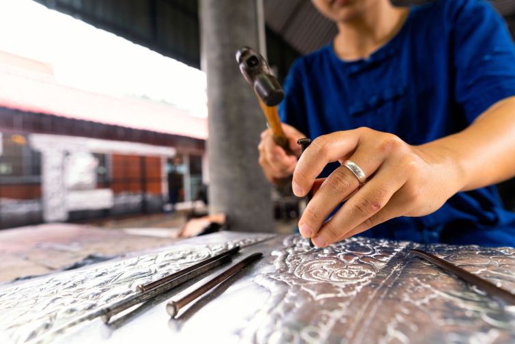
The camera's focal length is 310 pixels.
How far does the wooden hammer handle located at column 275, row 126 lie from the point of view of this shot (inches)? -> ~19.2 inches
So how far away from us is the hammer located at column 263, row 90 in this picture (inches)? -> ~14.4 inches
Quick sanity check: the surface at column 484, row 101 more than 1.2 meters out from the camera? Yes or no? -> no
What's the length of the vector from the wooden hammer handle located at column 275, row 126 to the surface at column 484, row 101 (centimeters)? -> ~34.8 centimeters
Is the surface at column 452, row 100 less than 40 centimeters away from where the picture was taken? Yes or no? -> no
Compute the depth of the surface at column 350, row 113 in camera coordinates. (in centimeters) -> ~66.5 centimeters
